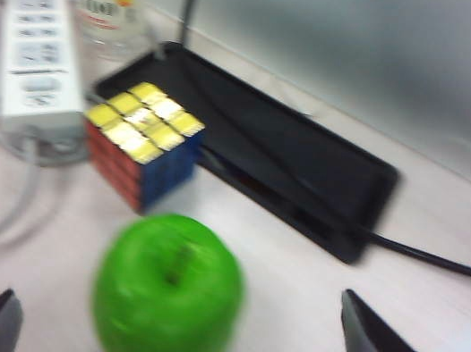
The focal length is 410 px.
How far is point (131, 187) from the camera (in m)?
0.275
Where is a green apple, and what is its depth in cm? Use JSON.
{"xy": [168, 285], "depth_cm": 19.3}
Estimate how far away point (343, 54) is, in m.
0.382
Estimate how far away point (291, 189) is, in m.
0.316
